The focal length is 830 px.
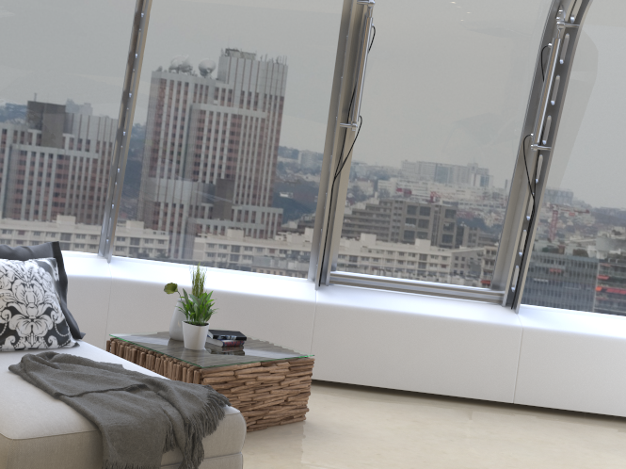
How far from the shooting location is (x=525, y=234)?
21.6 feet

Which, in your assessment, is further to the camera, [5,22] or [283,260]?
[283,260]

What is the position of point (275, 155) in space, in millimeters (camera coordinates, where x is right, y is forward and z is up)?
(-291, 6418, 606)

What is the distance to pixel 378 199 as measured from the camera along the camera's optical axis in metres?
6.53

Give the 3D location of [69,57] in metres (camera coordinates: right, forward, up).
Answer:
(-1.76, 5.92, 1.28)

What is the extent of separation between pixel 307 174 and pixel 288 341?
1286 millimetres

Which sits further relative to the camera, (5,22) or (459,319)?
(459,319)

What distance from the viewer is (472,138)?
637 cm

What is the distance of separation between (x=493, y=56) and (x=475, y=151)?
72 centimetres

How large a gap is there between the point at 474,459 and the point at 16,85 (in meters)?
3.95

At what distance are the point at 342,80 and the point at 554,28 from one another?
1.55 m

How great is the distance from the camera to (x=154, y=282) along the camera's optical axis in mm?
6214

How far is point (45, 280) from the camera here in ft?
14.7

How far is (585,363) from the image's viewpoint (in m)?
6.33

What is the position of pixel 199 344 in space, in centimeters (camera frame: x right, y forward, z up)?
(-68, 498, -66)

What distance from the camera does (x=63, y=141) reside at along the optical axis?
6150mm

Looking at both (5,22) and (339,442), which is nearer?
(339,442)

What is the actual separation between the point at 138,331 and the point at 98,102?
174 cm

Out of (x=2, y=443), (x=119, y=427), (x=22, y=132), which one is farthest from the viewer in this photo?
(x=22, y=132)

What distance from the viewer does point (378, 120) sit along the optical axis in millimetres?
6324

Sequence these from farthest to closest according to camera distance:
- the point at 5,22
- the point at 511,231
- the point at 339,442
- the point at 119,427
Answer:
the point at 511,231 → the point at 5,22 → the point at 339,442 → the point at 119,427

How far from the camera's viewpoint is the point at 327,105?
6287 millimetres

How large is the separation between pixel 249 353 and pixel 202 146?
6.49 feet
